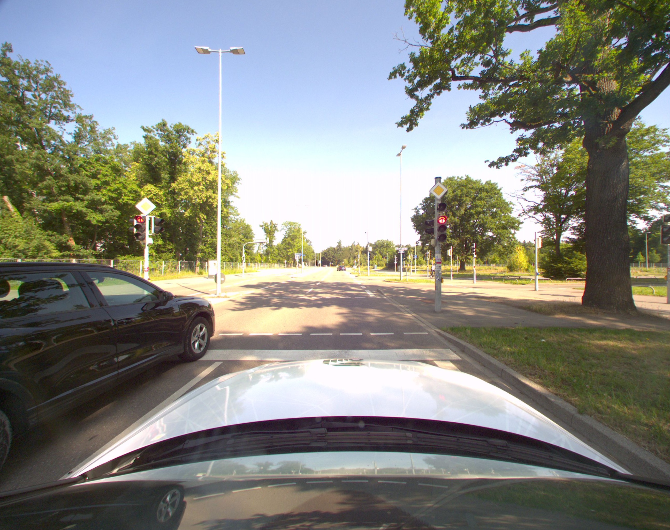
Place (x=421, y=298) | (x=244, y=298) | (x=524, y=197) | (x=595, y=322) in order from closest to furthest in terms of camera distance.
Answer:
(x=595, y=322) < (x=421, y=298) < (x=244, y=298) < (x=524, y=197)

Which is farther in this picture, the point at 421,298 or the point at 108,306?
the point at 421,298

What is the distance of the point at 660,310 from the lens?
27.1ft

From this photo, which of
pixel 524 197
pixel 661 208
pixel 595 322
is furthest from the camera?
pixel 524 197

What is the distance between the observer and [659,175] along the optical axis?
18175 mm

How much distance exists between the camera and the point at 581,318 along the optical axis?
6.65 meters

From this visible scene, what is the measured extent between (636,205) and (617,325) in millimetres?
21783

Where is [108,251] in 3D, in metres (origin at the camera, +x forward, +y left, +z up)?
(32.16, 29.66, 1.50)

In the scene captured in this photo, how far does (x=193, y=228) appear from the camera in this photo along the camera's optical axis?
40387 mm

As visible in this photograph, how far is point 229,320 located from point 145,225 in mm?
33563

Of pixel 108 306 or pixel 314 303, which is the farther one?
pixel 314 303

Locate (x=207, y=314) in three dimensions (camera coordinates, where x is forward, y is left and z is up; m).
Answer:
(4.51, 2.38, -0.90)

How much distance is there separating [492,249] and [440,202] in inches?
1771

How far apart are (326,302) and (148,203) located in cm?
704

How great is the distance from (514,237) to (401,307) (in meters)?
49.3

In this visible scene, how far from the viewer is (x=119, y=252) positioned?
30315mm

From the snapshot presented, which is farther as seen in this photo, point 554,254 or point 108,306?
point 554,254

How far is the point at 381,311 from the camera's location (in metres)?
8.09

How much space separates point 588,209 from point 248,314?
426 inches

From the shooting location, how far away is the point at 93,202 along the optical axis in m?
23.7

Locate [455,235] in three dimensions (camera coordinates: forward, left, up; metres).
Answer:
(57.02, -26.29, 6.40)

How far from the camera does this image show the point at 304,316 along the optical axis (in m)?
7.50

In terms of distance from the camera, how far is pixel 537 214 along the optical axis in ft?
83.8
